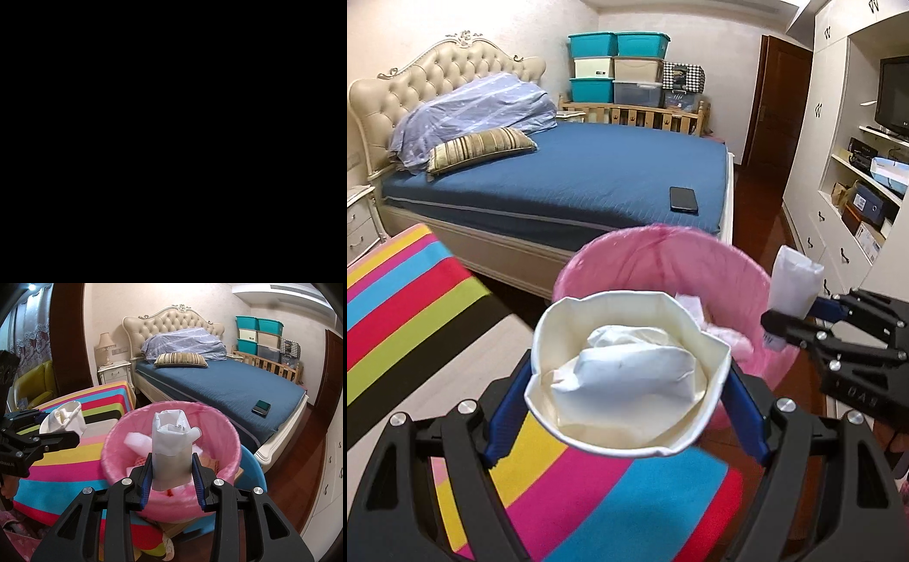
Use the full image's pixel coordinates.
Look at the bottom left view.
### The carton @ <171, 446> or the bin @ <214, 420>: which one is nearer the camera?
The nearer one is the carton.

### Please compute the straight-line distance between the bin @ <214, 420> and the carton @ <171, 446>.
Straight line: 19.9cm.

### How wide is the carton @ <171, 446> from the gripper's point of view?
Approximately 2.9cm.

